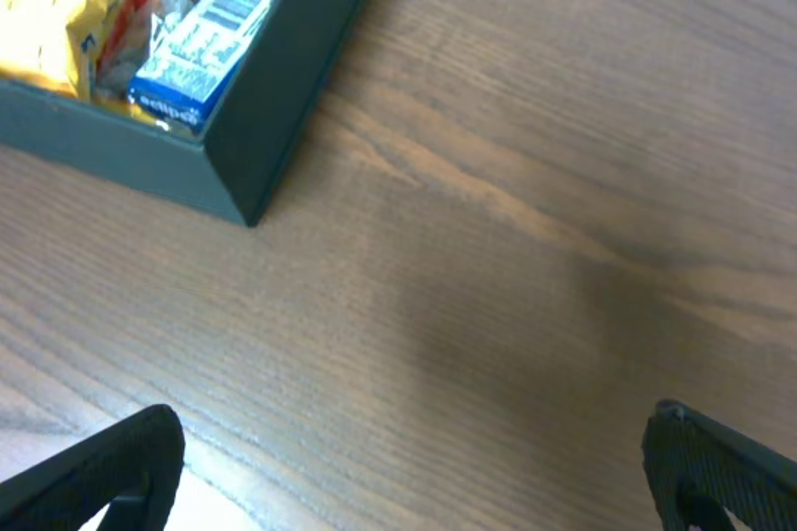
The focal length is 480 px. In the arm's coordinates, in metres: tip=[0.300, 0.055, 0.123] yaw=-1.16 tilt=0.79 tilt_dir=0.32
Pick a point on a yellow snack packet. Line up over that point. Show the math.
Yellow snack packet: pixel (34, 43)
Spot straight below the gripper: (383, 440)
Error right in the picture ~ -0.141 m
Error up in the picture ~ 0.143 m
Picture right, in the arm's axes = (cos(yaw), sin(yaw)) = (cos(-1.16), sin(-1.16)) = (0.399, -0.917)
Picture up, in the arm's axes = (-sin(yaw), cos(yaw)) = (0.917, 0.399)
Move = error right * picture right + error up * picture up = -0.141 * (0.399, -0.917) + 0.143 * (0.917, 0.399) = (0.075, 0.186) m
Goal = tip + move = (0.300, 0.055) + (0.075, 0.186) = (0.375, 0.241) m
Distance to move = sqrt(0.075**2 + 0.186**2) = 0.201 m
Lined up already (within 0.02 m)? 0.201 >= 0.02, so no
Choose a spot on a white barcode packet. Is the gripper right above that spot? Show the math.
White barcode packet: pixel (179, 83)
Spot straight below the gripper: (383, 440)
Error right in the picture ~ -0.088 m
Error up in the picture ~ 0.134 m
Picture right, in the arm's axes = (cos(yaw), sin(yaw)) = (cos(-1.16), sin(-1.16)) = (0.399, -0.917)
Picture up, in the arm's axes = (-sin(yaw), cos(yaw)) = (0.917, 0.399)
Move = error right * picture right + error up * picture up = -0.088 * (0.399, -0.917) + 0.134 * (0.917, 0.399) = (0.088, 0.134) m
Goal = tip + move = (0.300, 0.055) + (0.088, 0.134) = (0.388, 0.189) m
Distance to move = sqrt(0.088**2 + 0.134**2) = 0.160 m
Lined up (within 0.02 m)? 0.160 >= 0.02, so no
